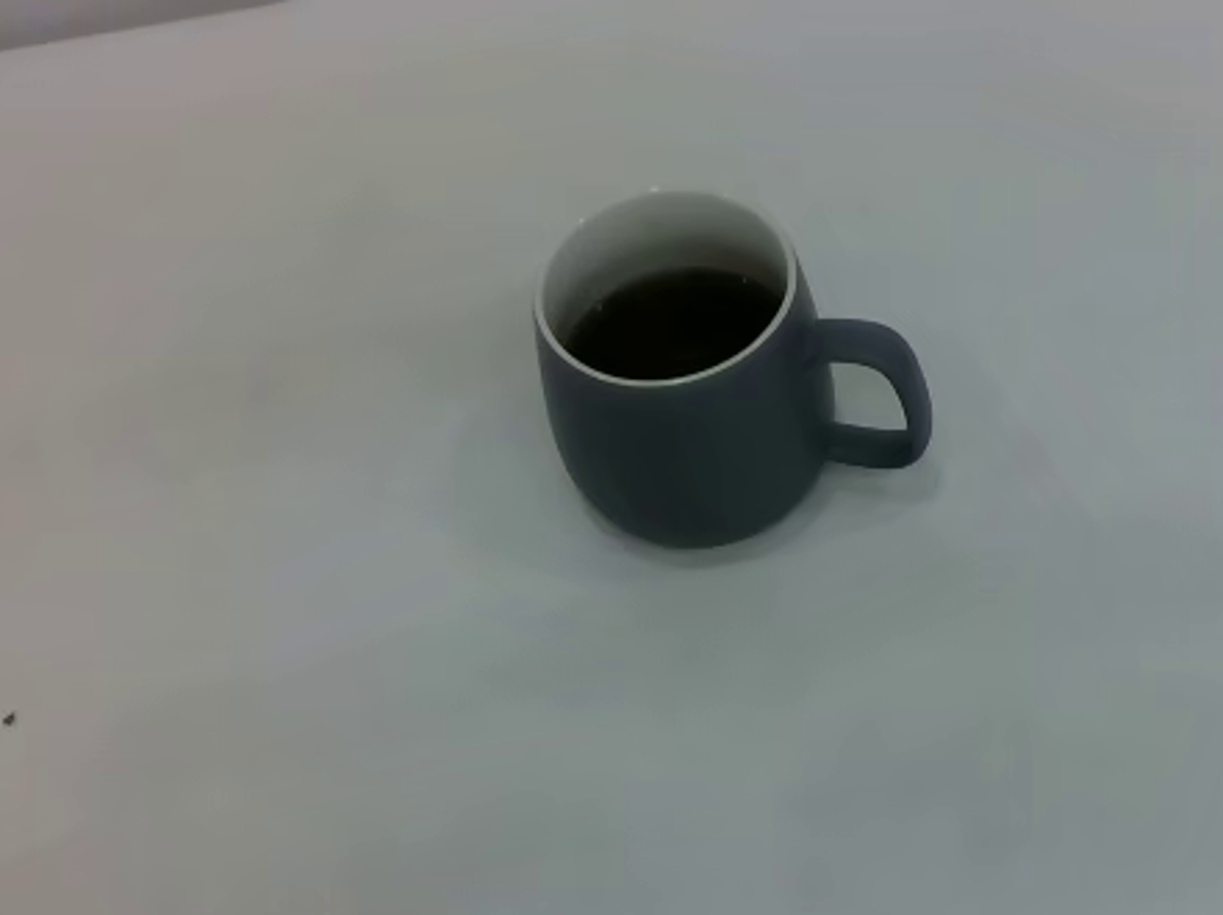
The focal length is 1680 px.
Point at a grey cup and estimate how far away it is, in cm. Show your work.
Location: (694, 420)
Opposite edges: (643, 199), (787, 514)
Size in the image = sqrt((787 - 643)**2 + (514 - 199)**2) = 346 px
Actual size ~ 11.3 cm
Depth = focal length * actual size / size in the image = 1680 * 11.3 / 346 = 54.9 cm
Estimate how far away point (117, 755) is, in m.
0.542
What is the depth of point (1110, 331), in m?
0.605
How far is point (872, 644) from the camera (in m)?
0.547
